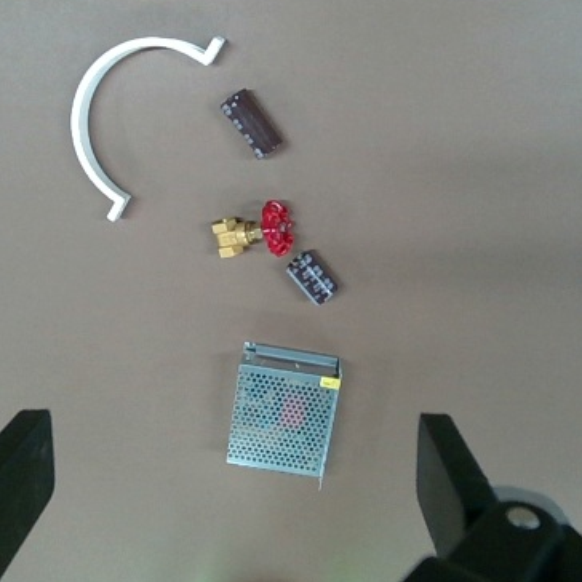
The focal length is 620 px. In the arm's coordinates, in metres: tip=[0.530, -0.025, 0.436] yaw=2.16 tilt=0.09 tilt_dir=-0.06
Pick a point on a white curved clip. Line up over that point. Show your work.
White curved clip: pixel (207, 55)
Going straight down, the gripper lands at: (288, 203)
Offset right in the image: about -0.070 m
Offset up in the image: about 0.140 m
Image right, in the arm's axes = (cos(yaw), sin(yaw)) = (cos(2.16), sin(2.16)) = (-0.556, 0.831)
Image up, in the arm's axes = (-sin(yaw), cos(yaw)) = (-0.831, -0.556)
Move = offset right * image right + offset up * image up = -0.070 * (-0.556, 0.831) + 0.140 * (-0.831, -0.556) = (-0.077, -0.136) m
New position = tip + move = (0.530, -0.025) + (-0.077, -0.136) = (0.453, -0.161) m
Length of the move = sqrt((-0.077)^2 + (-0.136)^2) = 0.156 m
Lined up before moving (within 0.02 m)? 0.156 >= 0.02, so no
